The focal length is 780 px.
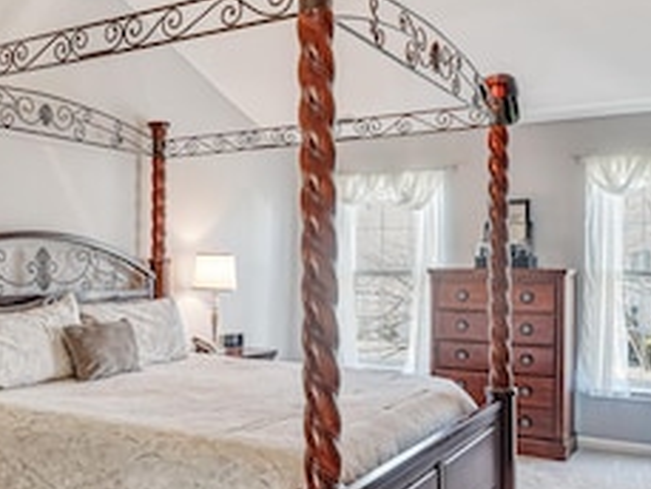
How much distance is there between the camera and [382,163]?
22.5 feet

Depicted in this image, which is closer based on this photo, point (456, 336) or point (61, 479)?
point (61, 479)

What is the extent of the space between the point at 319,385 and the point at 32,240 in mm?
2746

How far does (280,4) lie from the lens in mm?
2697

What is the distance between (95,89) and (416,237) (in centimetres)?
298

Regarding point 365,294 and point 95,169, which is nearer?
point 95,169

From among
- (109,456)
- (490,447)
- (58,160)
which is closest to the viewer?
(109,456)

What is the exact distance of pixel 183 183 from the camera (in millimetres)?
5746

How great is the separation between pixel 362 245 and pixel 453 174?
3.22ft

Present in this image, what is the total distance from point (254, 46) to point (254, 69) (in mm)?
265

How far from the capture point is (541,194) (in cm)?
628

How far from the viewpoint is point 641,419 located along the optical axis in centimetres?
600

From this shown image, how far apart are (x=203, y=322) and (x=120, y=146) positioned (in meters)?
1.51

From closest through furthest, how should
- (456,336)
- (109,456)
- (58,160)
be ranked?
(109,456) < (58,160) < (456,336)

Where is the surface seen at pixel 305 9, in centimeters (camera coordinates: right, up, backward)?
(-7, 71, -240)

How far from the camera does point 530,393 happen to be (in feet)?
19.1

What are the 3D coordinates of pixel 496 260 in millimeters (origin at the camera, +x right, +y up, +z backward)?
(870, -91, -4210)

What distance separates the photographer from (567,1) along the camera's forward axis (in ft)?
15.3

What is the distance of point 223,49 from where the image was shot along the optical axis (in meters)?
5.69

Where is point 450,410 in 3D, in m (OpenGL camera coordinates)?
(0.55, -0.76, -3.59)

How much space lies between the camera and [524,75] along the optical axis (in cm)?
559

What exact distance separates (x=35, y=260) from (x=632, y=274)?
4.28 meters

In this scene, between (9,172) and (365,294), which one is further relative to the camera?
(365,294)
